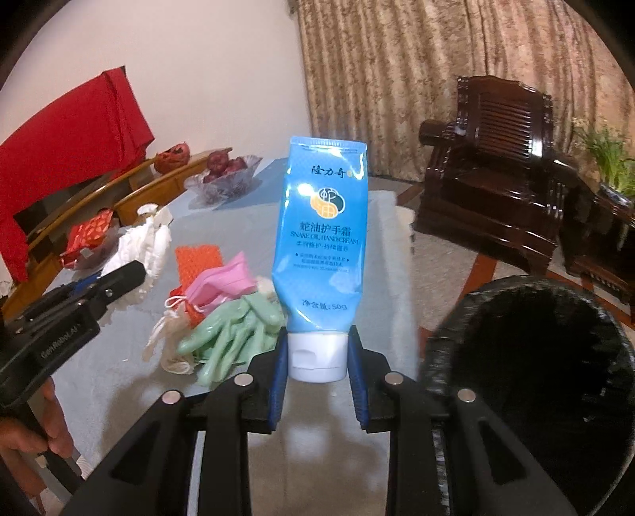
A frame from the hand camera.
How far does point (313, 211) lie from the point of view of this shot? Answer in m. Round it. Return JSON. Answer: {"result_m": 0.12}
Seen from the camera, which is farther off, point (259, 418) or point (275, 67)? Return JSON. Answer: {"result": "point (275, 67)"}
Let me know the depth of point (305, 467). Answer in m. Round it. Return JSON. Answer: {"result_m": 0.15}
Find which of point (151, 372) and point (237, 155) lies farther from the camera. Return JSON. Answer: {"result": "point (237, 155)"}
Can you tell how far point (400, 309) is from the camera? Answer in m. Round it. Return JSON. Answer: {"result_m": 0.24}
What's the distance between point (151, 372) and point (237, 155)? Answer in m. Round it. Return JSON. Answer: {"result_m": 1.99}
